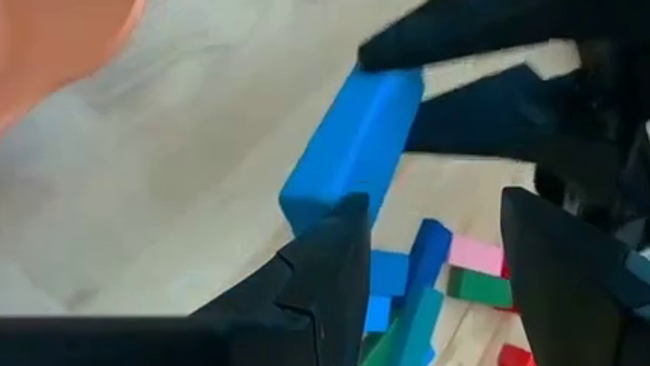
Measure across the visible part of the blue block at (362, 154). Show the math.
Real size ≈ 2.5 cm
Edges: (317, 129), (394, 173)
Size in the image = sqrt((394 - 317)^2 + (173 - 129)^2) = 89 px
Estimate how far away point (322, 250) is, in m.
0.075
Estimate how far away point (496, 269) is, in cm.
43.4
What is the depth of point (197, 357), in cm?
3.5
